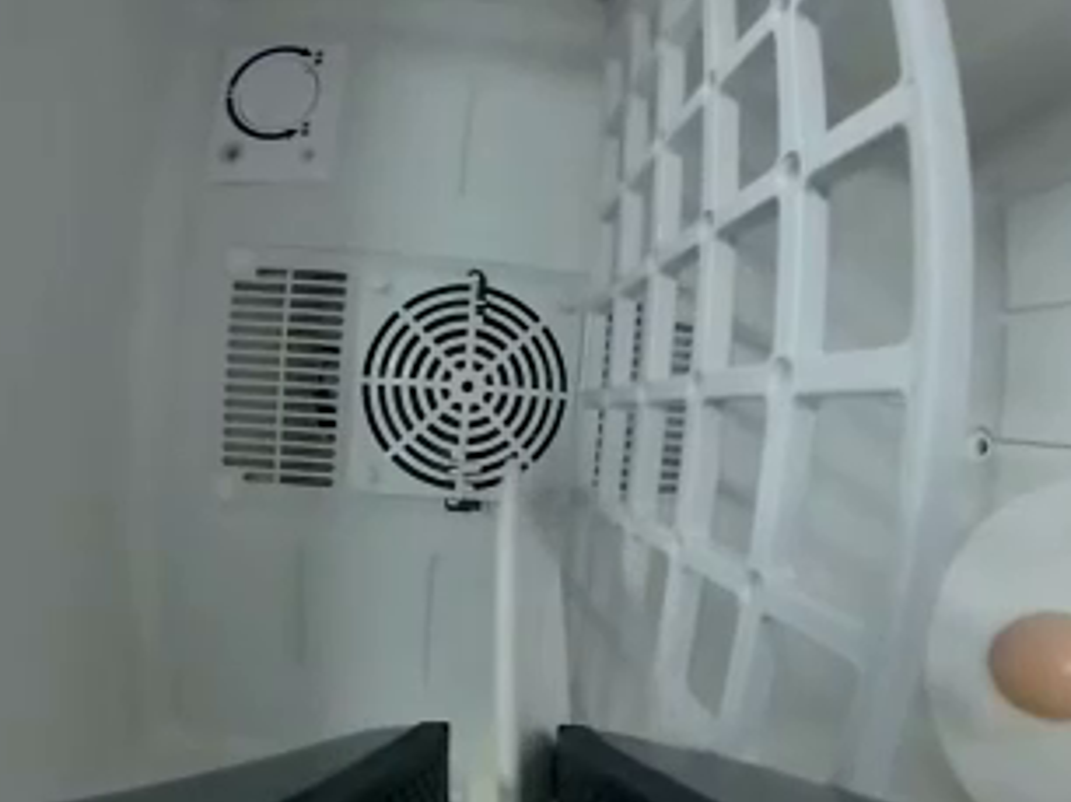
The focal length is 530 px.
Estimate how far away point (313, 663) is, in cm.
21.0
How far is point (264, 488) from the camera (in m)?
0.197
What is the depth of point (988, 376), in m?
0.203
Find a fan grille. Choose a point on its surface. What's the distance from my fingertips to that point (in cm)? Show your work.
Where the fingertips would meet: at (473, 734), depth ≈ 10.7 cm
Fan grille: at (460, 372), depth ≈ 19.1 cm
Forward = object depth − fingertip depth = 19.1 − 10.7 = 8.4 cm
Right of the fingertips ≈ -1.0 cm
Down from the fingertips ≈ -9.4 cm
Distance = √(forward² + right² + down²) = √(8.4² + (-1.0)² + (-9.4)²) = 12.6 cm
